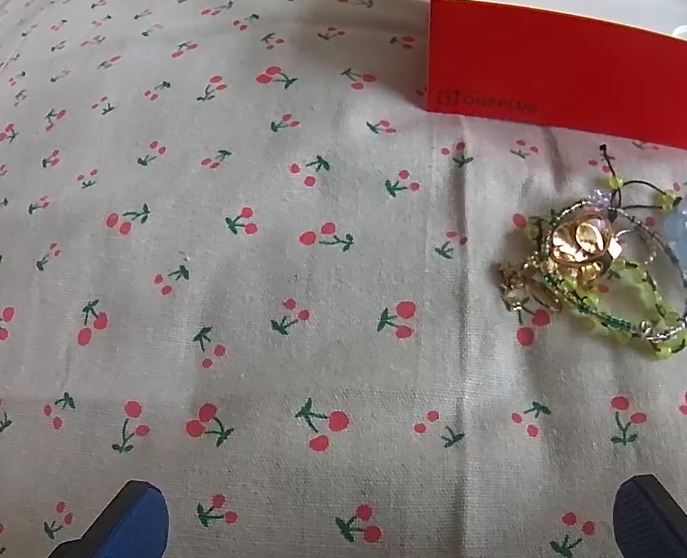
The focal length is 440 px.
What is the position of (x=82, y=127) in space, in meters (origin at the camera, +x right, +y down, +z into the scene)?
(-0.131, -0.077, 0.230)

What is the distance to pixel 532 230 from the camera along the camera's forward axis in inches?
7.03

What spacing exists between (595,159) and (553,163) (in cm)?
1.9

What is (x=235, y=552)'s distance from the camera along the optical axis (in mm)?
129

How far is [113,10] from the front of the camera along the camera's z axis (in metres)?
0.292

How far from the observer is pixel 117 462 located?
0.492ft

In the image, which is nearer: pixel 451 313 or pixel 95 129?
pixel 451 313

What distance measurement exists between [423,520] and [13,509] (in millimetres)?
142

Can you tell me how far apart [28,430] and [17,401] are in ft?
0.045

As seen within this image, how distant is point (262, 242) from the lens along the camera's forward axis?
0.186 metres

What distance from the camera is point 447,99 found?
20.7cm

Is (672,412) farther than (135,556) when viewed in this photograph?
Yes

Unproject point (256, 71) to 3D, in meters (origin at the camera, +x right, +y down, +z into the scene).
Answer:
(-0.041, -0.096, 0.227)

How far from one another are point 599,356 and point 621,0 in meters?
0.175

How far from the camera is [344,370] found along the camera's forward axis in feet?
0.518

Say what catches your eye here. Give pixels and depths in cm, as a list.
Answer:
- box (621, 99): 18.3 cm

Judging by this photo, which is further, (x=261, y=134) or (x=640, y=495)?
(x=261, y=134)

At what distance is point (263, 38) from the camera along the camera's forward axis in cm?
24.1
